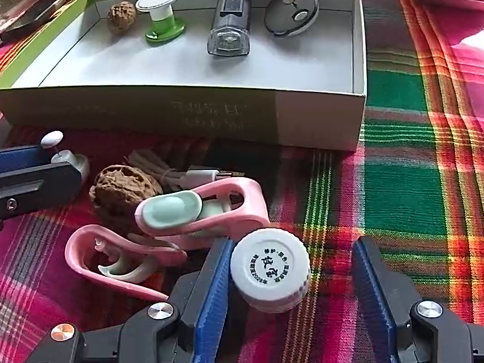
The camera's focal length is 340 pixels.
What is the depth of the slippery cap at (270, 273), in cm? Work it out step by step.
Physical size ~ 2.9 cm
Edges: (270, 227), (270, 313)
Apparent size = 313 - 227 = 86 px
Distance from the camera = focal length * physical size / apparent size = 340 * 2.9 / 86 = 11.5 cm
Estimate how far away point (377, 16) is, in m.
0.247
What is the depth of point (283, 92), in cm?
13.5
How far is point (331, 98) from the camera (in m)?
0.135
